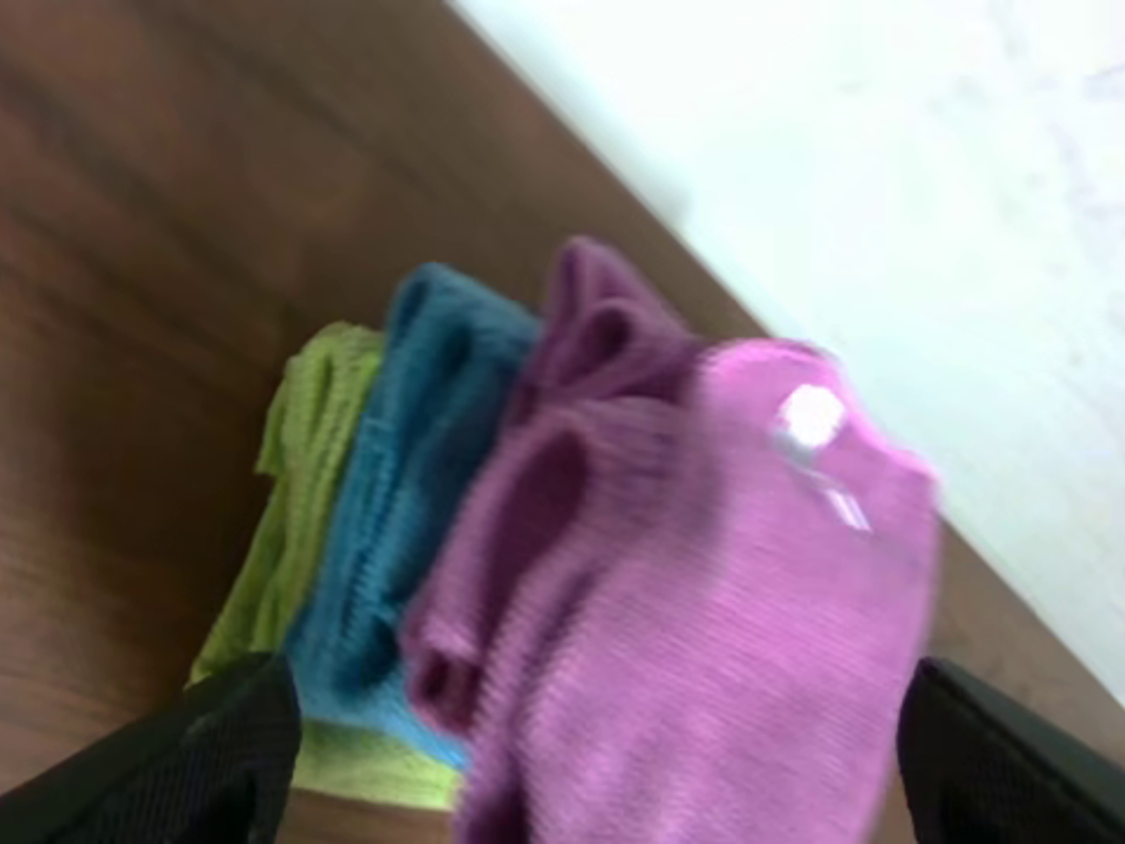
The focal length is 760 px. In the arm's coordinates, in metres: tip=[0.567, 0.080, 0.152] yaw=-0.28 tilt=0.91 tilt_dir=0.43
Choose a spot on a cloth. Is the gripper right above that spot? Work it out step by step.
Cloth: at (462, 331)
Going straight down, the gripper lands at: (181, 577)
Gap right in the picture: about 0.039 m
Gap up in the picture: about 0.064 m
Picture right, in the arm's axes = (cos(yaw), sin(yaw)) = (cos(-0.28), sin(-0.28)) = (0.961, -0.276)
Picture up, in the arm's axes = (-sin(yaw), cos(yaw)) = (0.276, 0.961)
Move = gap right * picture right + gap up * picture up = 0.039 * (0.961, -0.276) + 0.064 * (0.276, 0.961) = (0.055, 0.051) m
New position = tip + move = (0.567, 0.080) + (0.055, 0.051) = (0.622, 0.131) m
Length of the move = sqrt(0.055^2 + 0.051^2) = 0.075 m
Lined up (within 0.02 m)? 0.075 >= 0.02, so no
